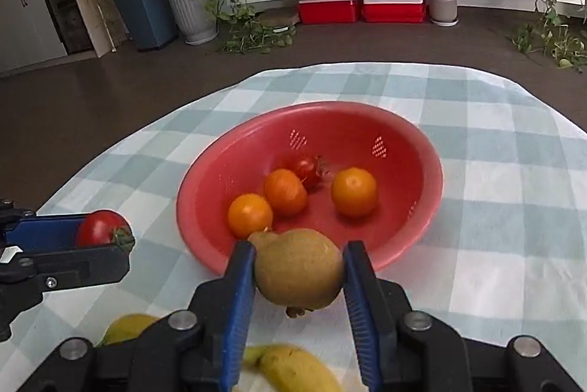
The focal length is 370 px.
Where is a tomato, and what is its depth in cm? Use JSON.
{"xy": [102, 227], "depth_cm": 15.2}
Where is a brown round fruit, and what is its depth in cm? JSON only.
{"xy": [297, 267], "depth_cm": 10.1}
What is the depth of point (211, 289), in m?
0.088
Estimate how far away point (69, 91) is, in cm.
229.5
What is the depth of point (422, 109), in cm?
40.0
